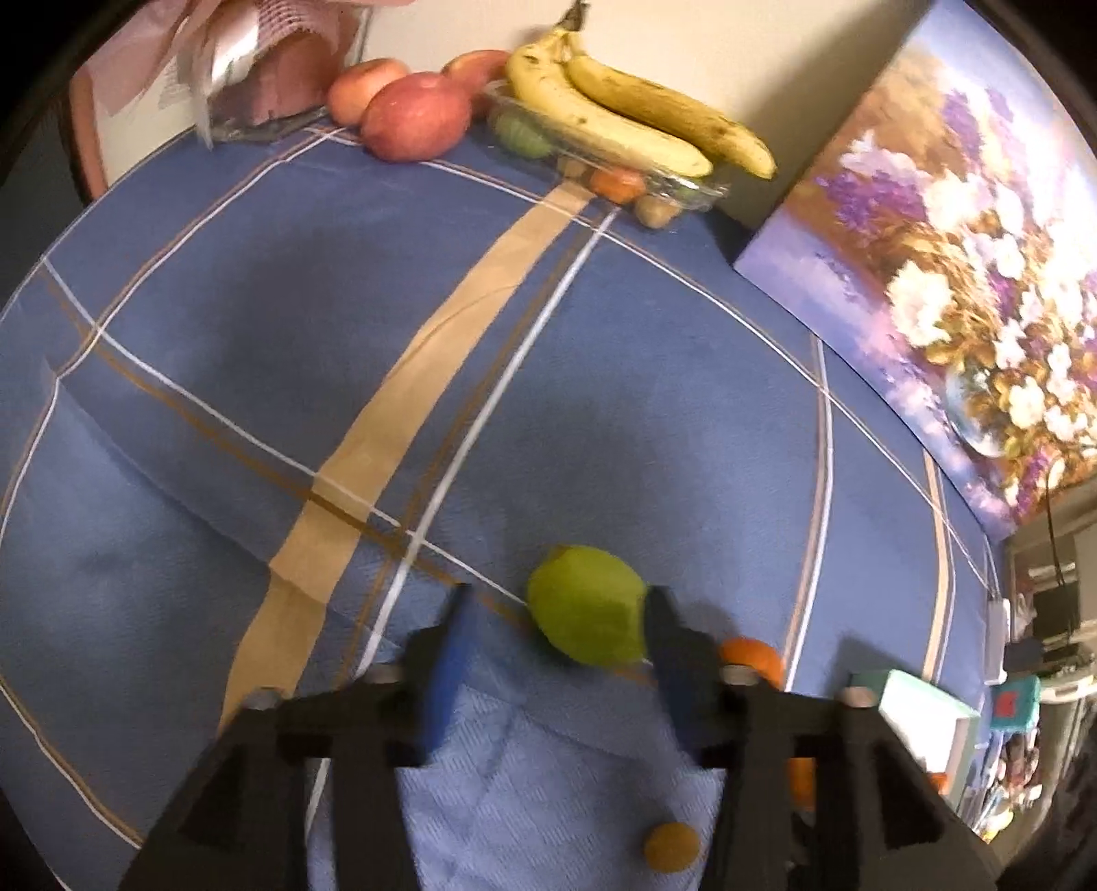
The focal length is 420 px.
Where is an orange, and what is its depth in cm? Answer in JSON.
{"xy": [737, 651], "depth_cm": 14.5}
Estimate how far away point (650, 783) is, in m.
0.142
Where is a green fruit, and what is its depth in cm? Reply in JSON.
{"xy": [584, 595], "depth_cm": 12.9}
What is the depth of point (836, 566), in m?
0.212
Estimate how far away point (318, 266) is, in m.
0.168
